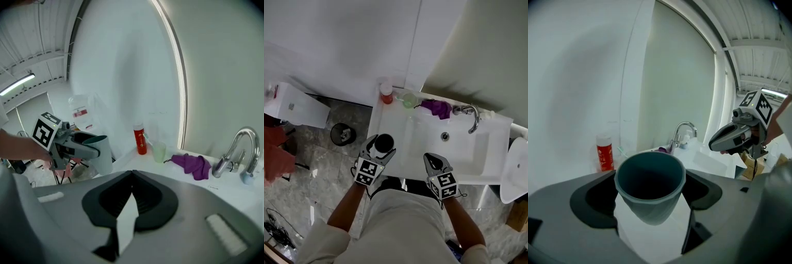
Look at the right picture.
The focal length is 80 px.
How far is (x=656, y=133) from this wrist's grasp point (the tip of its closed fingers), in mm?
585

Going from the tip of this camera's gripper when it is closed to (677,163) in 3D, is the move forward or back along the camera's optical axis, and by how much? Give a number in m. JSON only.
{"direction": "back", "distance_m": 0.024}

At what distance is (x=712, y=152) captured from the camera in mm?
679

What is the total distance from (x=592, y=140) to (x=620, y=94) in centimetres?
25.4

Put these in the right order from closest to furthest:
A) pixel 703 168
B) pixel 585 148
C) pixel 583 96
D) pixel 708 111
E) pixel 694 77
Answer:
pixel 583 96 < pixel 585 148 < pixel 703 168 < pixel 694 77 < pixel 708 111

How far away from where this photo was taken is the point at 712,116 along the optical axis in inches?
57.31

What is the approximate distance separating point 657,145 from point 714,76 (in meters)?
1.734

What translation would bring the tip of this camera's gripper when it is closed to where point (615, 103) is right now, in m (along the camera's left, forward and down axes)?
(0.195, 0.194, -0.181)

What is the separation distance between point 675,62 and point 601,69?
676 mm

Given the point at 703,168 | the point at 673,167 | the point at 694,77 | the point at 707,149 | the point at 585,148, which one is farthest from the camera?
the point at 694,77

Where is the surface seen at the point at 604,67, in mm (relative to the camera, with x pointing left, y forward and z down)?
(229, 223, -276)

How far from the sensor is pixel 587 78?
0.199 m

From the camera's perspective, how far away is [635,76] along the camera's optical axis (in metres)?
0.316

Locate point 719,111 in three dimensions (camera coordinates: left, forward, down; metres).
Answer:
(-1.218, 1.362, -0.406)

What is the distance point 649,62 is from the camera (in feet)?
1.534

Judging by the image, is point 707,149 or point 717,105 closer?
point 707,149

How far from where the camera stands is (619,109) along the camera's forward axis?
0.323 m

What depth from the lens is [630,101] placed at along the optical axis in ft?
1.118

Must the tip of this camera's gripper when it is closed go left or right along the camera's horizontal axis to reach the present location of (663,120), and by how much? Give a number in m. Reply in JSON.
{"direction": "right", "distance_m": 0.039}

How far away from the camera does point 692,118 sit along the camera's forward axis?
39.74 inches

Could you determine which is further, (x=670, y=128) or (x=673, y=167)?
(x=670, y=128)

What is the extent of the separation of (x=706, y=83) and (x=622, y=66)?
129.9cm

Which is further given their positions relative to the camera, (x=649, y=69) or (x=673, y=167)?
(x=649, y=69)

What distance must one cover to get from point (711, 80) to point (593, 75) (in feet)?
5.539

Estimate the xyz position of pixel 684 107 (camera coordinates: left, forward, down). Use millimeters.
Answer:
(-275, 835, -265)

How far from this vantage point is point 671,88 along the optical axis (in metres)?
0.649

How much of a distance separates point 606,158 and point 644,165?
0.245m
